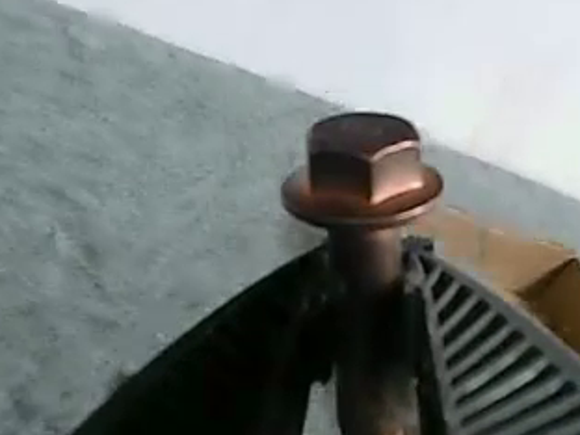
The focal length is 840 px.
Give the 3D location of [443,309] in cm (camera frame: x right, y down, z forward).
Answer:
(2.0, 1.2, 11.1)

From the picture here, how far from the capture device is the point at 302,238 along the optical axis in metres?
0.421

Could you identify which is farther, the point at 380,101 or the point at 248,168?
the point at 380,101

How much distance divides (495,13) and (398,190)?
1.537ft

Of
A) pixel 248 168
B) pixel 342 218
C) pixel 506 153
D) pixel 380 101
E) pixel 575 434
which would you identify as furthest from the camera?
pixel 506 153

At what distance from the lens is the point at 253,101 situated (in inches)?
19.72

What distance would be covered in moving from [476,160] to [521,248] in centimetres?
18.0

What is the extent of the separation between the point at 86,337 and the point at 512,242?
248 mm

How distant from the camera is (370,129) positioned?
0.107m

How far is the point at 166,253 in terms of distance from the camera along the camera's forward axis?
35.6 cm

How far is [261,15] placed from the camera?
1.642 ft

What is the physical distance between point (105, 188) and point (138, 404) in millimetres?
276

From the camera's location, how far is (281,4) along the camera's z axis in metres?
0.499

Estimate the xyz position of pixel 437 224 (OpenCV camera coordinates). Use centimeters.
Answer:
(7.7, 0.4, 43.3)

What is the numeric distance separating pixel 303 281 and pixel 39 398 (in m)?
0.180

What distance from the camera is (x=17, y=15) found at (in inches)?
16.95

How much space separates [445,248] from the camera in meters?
0.445

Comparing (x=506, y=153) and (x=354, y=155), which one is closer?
(x=354, y=155)

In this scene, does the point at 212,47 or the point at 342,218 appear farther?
the point at 212,47

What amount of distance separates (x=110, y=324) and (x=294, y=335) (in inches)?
8.35

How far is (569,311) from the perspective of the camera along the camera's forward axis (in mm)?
470

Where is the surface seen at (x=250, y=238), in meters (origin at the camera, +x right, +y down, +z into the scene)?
(-0.018, 0.010, 0.396)

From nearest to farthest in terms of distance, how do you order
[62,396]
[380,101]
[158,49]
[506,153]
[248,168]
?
[62,396] < [248,168] < [158,49] < [380,101] < [506,153]
